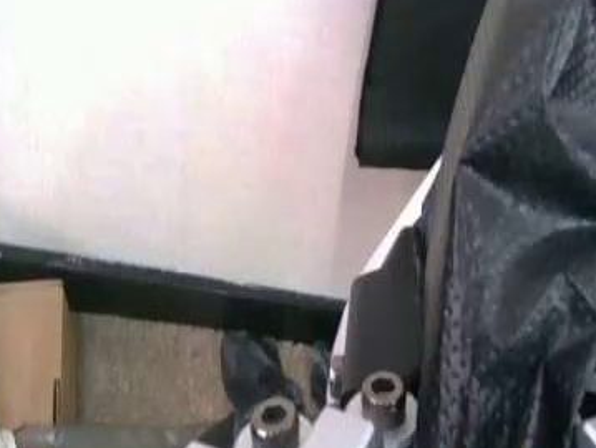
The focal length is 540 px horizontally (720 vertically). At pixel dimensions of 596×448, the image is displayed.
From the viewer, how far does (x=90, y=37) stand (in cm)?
35.8

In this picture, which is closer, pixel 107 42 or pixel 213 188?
pixel 107 42

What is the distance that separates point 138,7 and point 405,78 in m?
0.16

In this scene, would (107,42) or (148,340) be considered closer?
(107,42)

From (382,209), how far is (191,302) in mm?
188

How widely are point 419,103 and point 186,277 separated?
0.26 metres

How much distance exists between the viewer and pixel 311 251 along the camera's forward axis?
46.9 cm

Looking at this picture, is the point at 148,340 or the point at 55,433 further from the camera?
the point at 148,340

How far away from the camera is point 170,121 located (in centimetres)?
39.6

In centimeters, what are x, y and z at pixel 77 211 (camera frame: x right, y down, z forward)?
(-16.9, -0.6, 45.3)

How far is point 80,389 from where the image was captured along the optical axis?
480 mm

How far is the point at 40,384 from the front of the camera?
0.42m

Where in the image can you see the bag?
(553, 259)

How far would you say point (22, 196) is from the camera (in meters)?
0.44

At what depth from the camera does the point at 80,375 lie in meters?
0.49

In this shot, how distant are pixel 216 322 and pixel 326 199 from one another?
15.1 cm

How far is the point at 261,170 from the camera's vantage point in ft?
1.38

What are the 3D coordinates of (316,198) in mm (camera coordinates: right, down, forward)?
(16, -15, 434)
